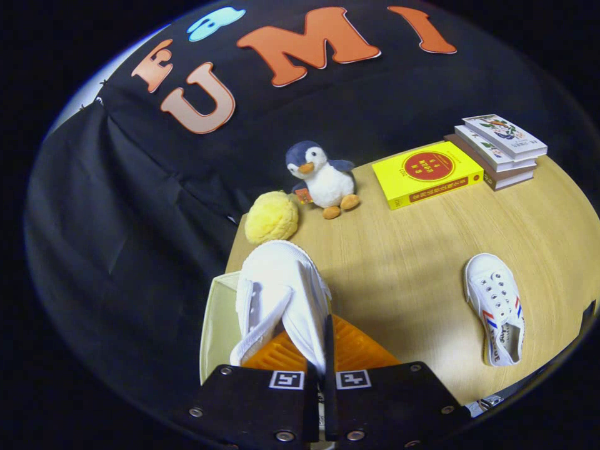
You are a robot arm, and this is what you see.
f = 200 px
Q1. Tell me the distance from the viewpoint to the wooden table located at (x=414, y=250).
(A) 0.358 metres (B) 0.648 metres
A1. (A) 0.358 metres

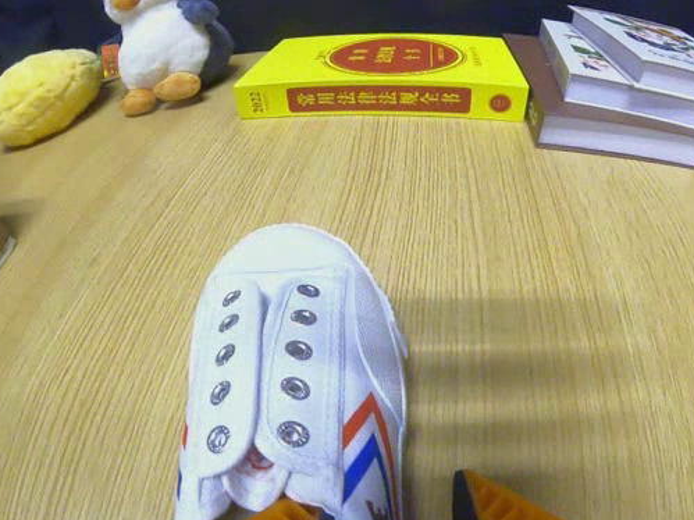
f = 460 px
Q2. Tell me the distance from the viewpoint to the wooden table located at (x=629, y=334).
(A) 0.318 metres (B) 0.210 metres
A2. (B) 0.210 metres

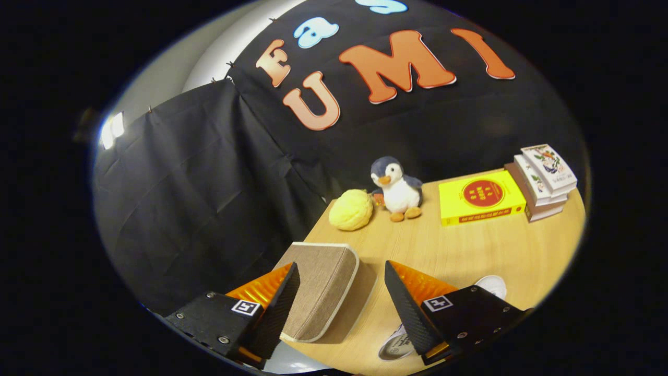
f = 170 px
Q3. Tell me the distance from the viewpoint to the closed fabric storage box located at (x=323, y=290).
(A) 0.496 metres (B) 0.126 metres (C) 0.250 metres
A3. (C) 0.250 metres

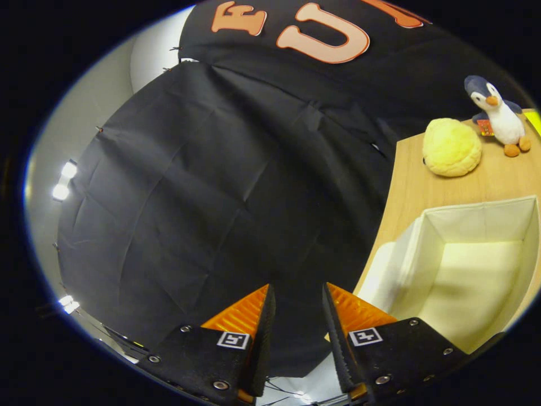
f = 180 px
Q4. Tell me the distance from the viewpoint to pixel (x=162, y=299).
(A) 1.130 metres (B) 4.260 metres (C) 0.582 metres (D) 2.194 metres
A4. (C) 0.582 metres

